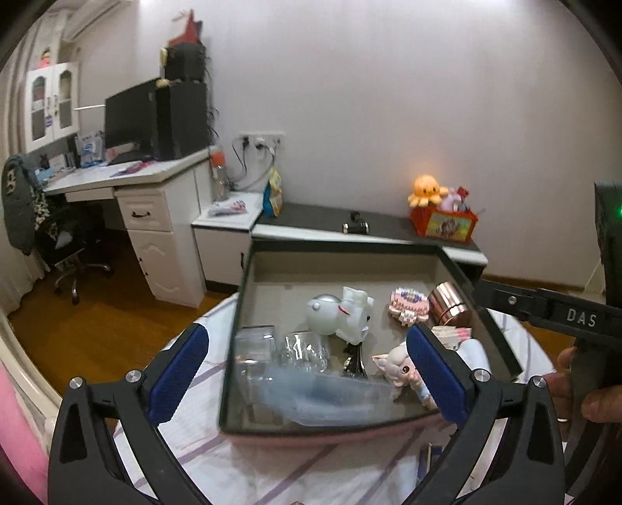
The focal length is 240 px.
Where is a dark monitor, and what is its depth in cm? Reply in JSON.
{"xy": [128, 121], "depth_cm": 94.2}
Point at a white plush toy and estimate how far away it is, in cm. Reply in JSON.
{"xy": [346, 316], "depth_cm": 21.1}
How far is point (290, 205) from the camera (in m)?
1.28
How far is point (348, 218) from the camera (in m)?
1.19
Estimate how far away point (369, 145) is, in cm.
109.0
